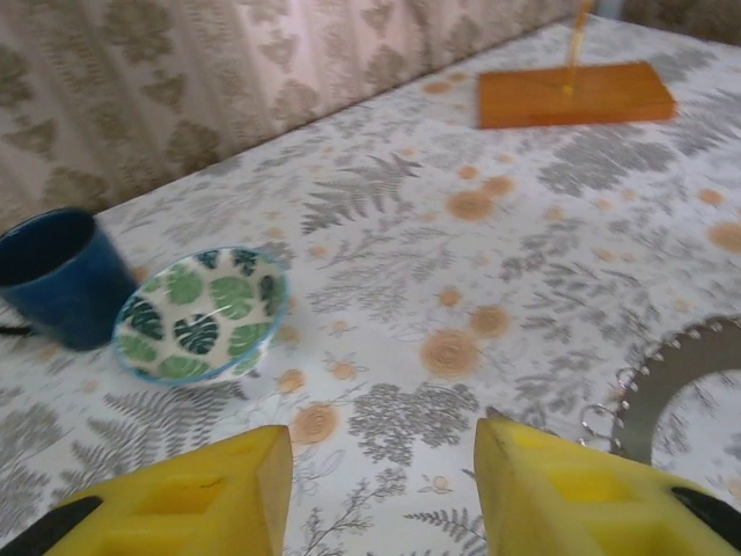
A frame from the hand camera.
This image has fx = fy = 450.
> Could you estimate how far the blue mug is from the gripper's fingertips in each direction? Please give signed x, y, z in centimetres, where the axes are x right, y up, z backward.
(-22.3, 3.5, -22.6)
